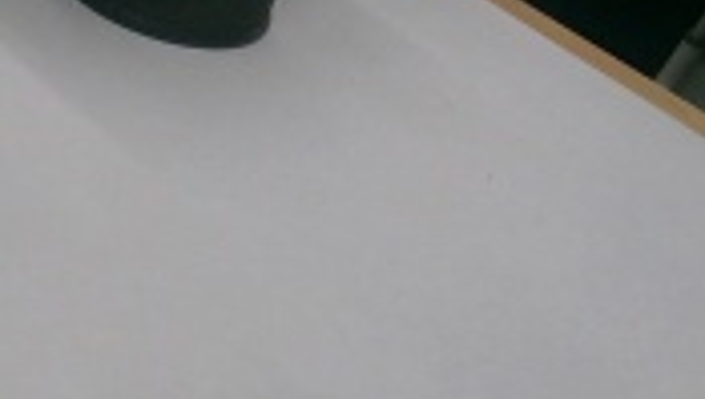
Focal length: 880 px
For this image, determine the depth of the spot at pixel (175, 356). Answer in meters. 0.189 meters
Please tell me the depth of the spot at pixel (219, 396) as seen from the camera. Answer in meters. 0.185 meters
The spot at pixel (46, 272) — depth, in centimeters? 19.2 centimeters
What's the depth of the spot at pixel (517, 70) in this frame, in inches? 15.8 inches
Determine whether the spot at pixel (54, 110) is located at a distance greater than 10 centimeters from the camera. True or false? true
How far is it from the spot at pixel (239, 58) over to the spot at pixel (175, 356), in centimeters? 14.5 centimeters
